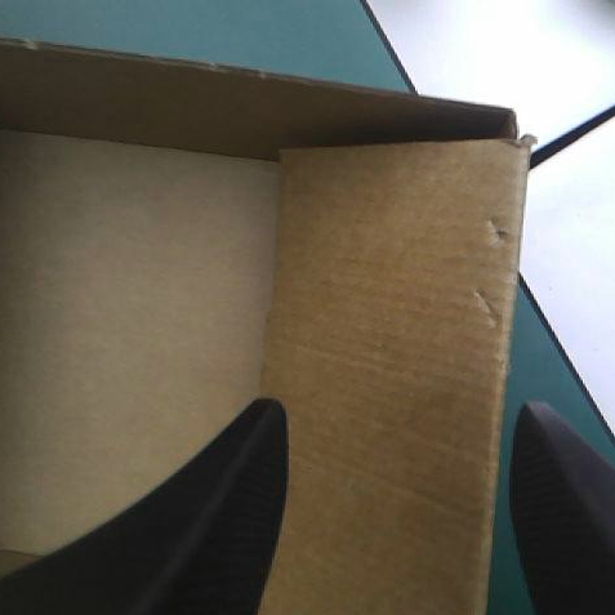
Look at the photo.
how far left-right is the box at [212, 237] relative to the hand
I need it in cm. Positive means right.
-8.1
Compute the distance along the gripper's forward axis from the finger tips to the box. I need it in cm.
16.3
